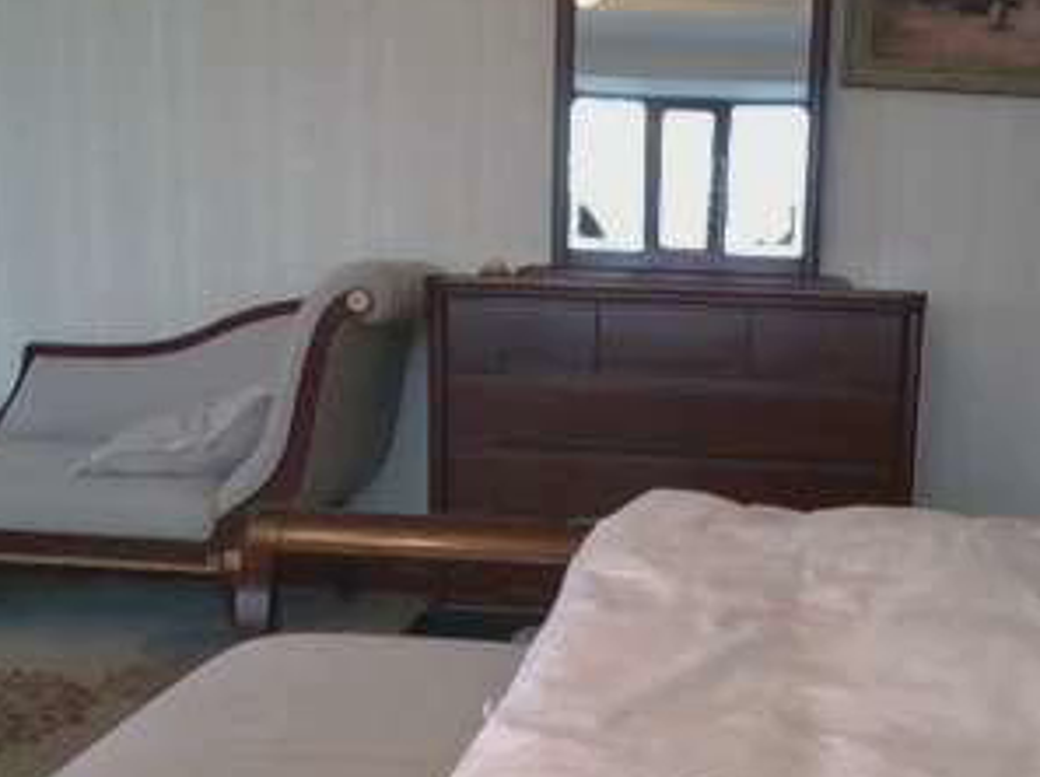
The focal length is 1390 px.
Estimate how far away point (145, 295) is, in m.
3.701
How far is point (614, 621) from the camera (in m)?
1.177
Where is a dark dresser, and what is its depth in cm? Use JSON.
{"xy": [579, 390], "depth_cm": 325.3}
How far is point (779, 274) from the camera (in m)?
3.625
